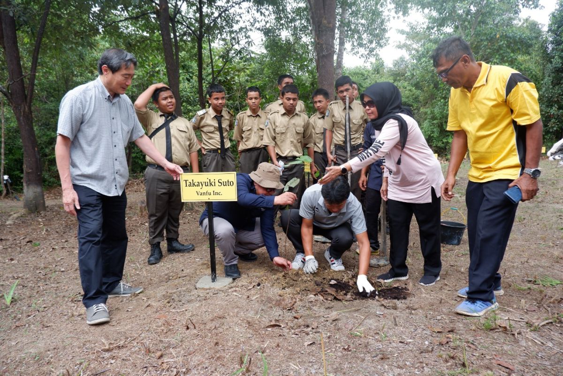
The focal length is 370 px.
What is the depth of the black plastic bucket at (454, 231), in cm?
438.7
